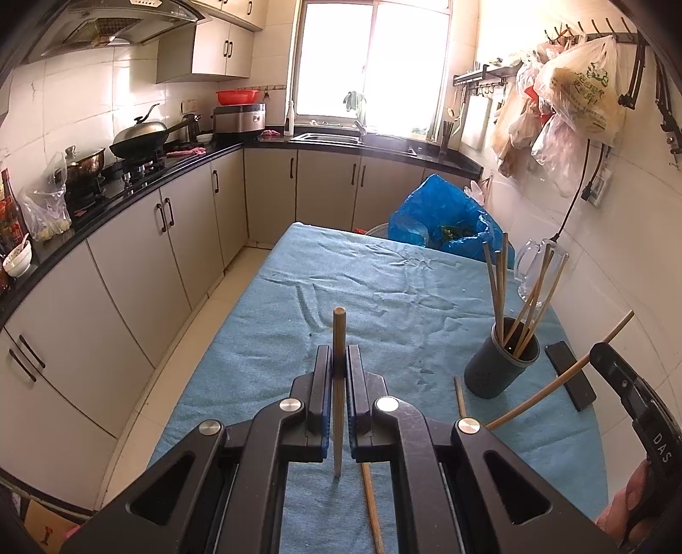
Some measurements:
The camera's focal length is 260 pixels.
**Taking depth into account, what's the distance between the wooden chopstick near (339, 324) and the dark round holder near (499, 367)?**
I'd say 27.9 centimeters.

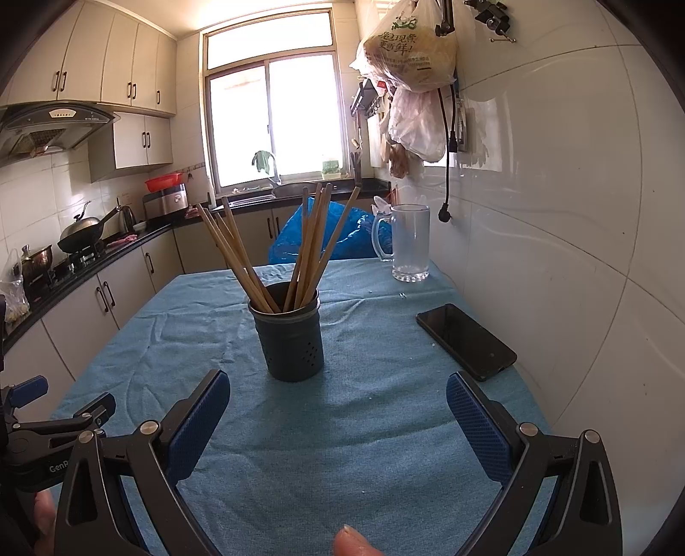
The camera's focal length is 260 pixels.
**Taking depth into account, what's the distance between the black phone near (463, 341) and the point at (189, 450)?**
I'd say 35.1 centimeters.

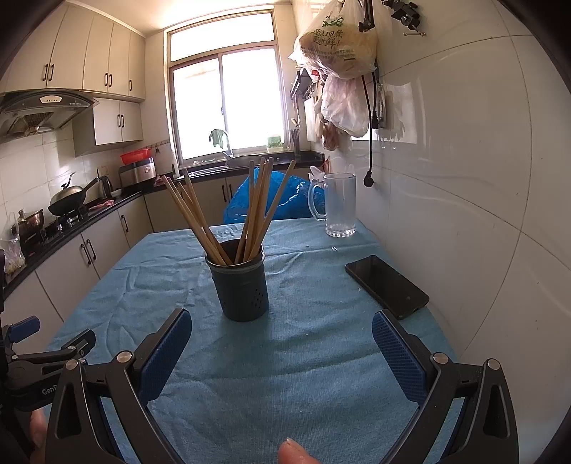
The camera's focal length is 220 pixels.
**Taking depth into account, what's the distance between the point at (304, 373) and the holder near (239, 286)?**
I'd say 13.7 centimeters.

